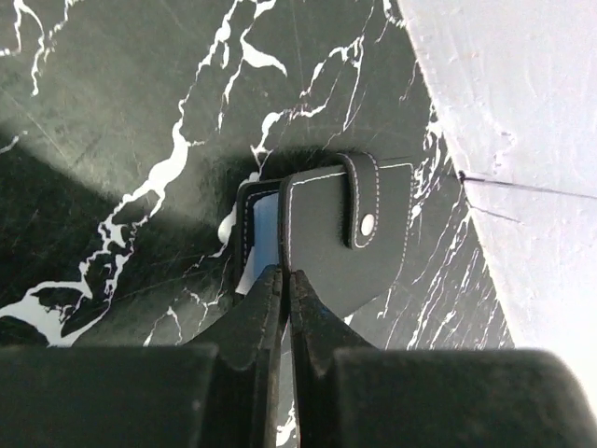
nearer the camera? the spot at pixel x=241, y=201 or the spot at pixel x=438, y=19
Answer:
the spot at pixel x=241, y=201
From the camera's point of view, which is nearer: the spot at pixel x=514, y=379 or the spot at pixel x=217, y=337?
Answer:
the spot at pixel x=514, y=379
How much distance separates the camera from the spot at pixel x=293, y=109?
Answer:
6.1 inches
